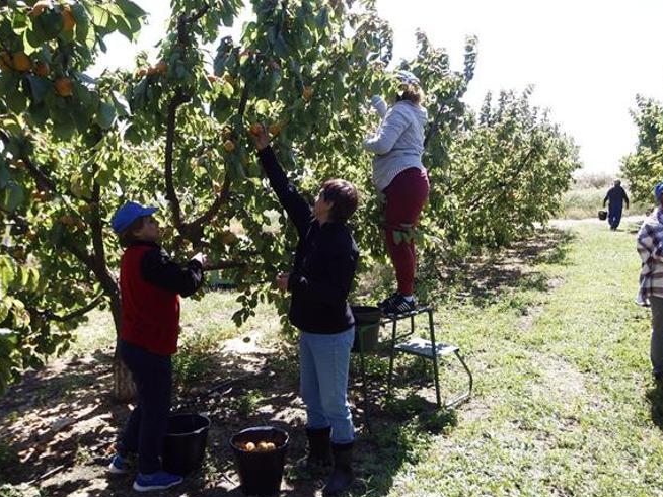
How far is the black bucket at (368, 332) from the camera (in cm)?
442.6
